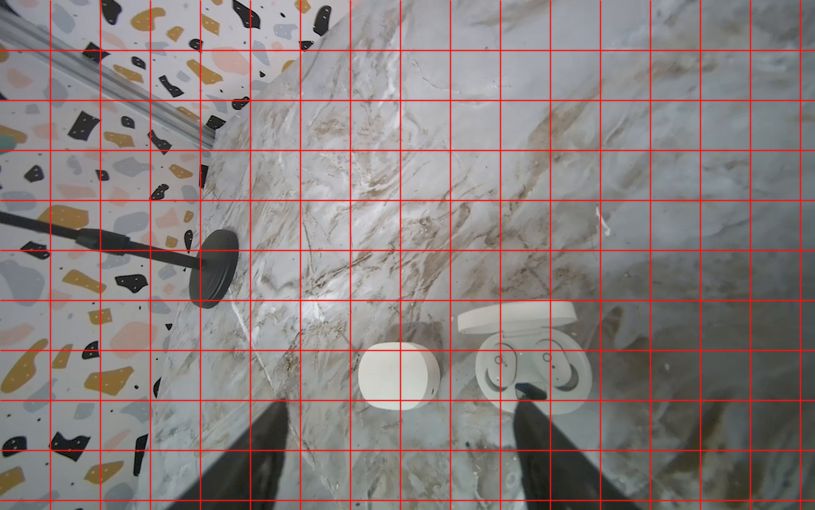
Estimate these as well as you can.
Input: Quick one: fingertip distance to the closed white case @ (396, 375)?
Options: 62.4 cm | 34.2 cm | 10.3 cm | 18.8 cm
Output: 10.3 cm
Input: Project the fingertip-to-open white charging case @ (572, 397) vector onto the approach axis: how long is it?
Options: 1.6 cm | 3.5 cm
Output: 3.5 cm
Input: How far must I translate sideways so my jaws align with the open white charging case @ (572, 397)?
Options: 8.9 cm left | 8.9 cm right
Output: 8.9 cm right
